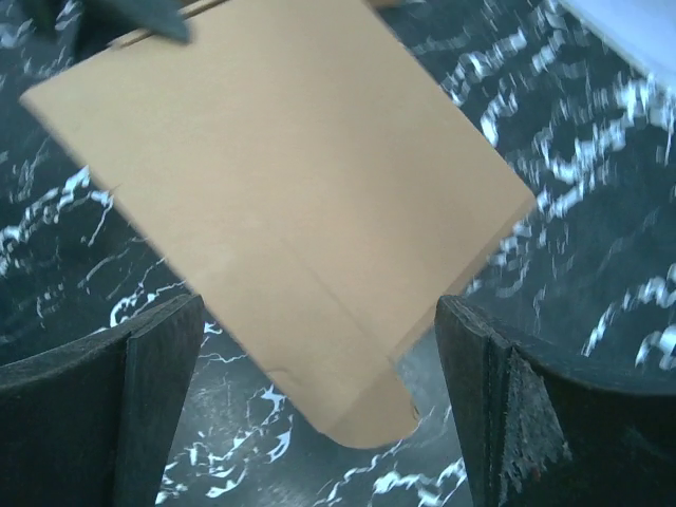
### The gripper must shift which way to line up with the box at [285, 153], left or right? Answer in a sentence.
I'd say left.

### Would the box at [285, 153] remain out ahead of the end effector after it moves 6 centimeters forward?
yes

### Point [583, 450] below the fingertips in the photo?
Yes.

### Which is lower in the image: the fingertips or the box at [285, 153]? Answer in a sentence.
In the image, the fingertips appear lower than the box at [285, 153].

